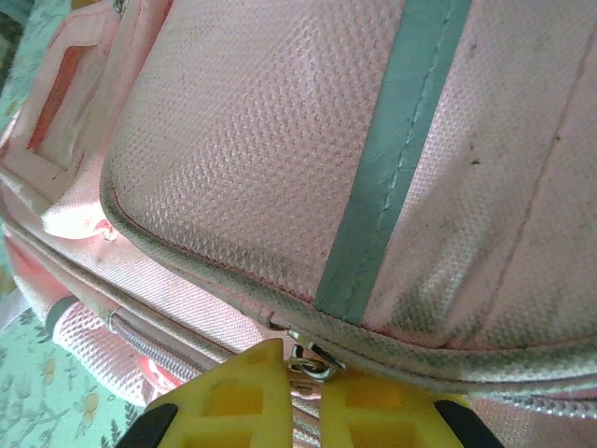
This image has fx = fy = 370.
is the camera less than 10 cm away from point (258, 143) Answer: Yes
What depth does the camera see point (65, 413) at? Tell me briefly. Answer: About 24.4 cm from the camera.
Give me the depth of point (293, 139). Tell me briefly. Answer: Around 8.0 cm.
